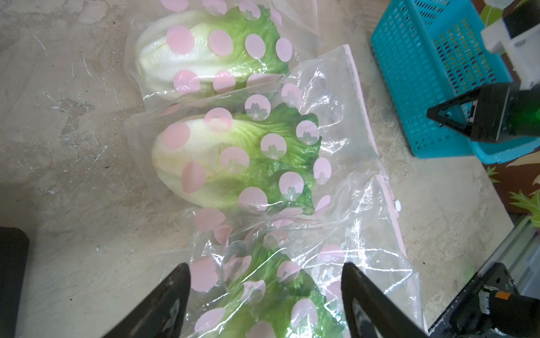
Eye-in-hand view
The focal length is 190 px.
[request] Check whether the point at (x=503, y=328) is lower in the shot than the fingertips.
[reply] Yes.
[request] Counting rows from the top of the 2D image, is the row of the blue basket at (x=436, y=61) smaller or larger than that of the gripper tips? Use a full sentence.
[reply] The row number is smaller for the blue basket at (x=436, y=61).
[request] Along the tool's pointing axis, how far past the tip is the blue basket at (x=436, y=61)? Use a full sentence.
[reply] The forward offset of the blue basket at (x=436, y=61) from the gripper's fingertips along the gripper's pointing direction is 29.4 centimetres.
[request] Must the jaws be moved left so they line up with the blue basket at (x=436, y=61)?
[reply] No.
